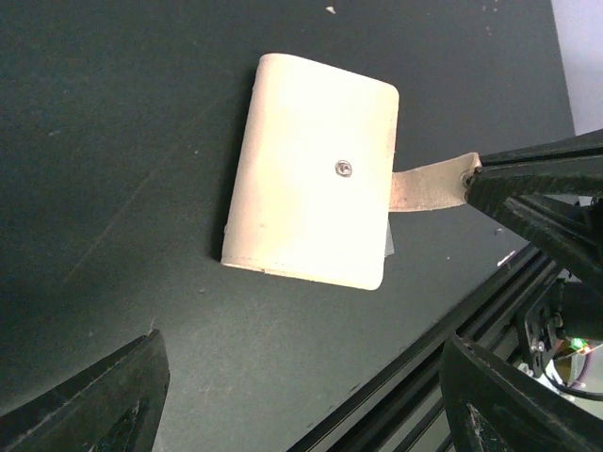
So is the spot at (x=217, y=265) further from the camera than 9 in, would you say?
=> No
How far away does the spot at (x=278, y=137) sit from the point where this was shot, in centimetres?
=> 16.8 cm
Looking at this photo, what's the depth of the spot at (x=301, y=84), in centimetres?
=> 17.4 cm
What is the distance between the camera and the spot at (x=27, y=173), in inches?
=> 4.9 in
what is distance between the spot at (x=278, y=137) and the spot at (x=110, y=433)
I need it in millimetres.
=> 128 mm
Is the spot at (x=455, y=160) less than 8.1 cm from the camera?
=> No
